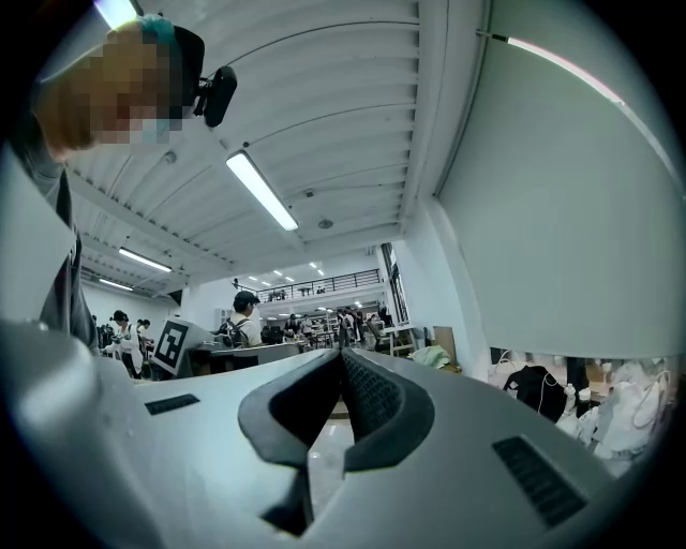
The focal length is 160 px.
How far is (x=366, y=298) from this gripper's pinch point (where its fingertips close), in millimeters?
4669

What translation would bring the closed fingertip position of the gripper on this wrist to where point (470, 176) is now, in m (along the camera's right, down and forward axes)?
(1.081, -0.872, 0.955)

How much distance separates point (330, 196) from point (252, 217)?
3.771 feet

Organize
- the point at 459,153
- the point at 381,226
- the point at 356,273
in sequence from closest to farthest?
the point at 459,153, the point at 381,226, the point at 356,273

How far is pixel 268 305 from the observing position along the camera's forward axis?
15.766 feet

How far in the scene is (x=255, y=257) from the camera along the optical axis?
10.469 feet

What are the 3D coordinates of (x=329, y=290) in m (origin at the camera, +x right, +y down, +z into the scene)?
(-0.407, 0.506, 4.658)

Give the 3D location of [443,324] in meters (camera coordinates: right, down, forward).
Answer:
(1.256, 0.655, 1.824)

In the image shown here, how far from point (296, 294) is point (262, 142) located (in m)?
4.072

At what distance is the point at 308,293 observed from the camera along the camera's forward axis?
15.385 ft

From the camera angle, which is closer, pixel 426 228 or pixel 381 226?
pixel 426 228

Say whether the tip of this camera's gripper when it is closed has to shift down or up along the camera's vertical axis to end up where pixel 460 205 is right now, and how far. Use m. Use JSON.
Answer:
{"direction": "up", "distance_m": 0.710}

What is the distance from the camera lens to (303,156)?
1.396 m

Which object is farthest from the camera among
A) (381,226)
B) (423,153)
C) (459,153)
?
(381,226)

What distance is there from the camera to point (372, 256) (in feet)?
14.867

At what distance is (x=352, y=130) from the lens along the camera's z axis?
1207mm

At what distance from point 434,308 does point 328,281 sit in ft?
10.342

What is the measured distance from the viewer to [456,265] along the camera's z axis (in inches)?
58.51

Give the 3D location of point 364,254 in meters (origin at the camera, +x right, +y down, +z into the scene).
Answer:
(0.601, -0.506, 4.562)

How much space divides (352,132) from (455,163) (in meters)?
1.005

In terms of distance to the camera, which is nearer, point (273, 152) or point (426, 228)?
point (273, 152)

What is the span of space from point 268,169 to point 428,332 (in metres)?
3.079

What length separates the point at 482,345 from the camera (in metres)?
1.205

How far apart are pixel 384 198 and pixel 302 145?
132.3 centimetres

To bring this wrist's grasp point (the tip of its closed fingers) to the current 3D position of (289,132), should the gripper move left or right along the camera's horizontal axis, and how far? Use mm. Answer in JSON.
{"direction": "left", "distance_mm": 466}

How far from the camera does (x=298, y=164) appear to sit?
1477 mm
